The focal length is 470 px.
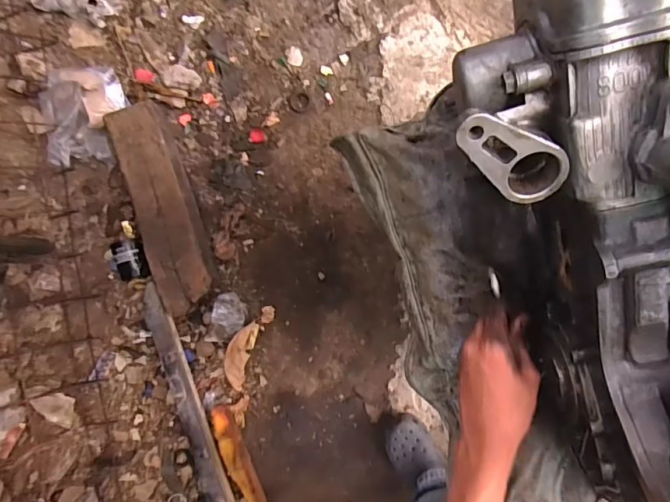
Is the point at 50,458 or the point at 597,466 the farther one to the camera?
the point at 50,458

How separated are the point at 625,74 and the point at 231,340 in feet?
3.095

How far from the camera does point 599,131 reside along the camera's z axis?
0.845 feet

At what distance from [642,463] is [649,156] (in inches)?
7.79

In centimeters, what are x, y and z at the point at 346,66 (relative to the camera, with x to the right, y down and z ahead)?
(3.0, -43.3, 110.1)

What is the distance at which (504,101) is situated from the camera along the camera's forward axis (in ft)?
0.967

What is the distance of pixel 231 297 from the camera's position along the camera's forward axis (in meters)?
1.065

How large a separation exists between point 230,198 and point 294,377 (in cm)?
43.7

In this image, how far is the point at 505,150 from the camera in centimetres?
27.2

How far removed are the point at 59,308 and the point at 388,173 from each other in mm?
812

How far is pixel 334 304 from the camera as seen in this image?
106.8 cm

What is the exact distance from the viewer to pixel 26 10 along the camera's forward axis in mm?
1059

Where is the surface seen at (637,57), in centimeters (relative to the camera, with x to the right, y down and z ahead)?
(16.1, -10.2, 23.9)

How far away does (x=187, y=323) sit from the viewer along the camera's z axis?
1071 mm

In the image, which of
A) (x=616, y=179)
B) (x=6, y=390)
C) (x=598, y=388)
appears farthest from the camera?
(x=6, y=390)

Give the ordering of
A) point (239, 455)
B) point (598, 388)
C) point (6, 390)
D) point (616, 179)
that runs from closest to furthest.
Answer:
point (616, 179) < point (598, 388) < point (6, 390) < point (239, 455)

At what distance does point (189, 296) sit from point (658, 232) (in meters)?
0.909

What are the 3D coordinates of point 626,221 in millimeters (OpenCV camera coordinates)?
(180, -18, 276)

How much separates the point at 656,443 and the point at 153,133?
3.281ft

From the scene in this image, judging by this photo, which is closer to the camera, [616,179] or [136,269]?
[616,179]

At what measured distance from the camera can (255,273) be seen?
1.091m

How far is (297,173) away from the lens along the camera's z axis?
1.095 metres

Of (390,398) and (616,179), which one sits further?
(390,398)
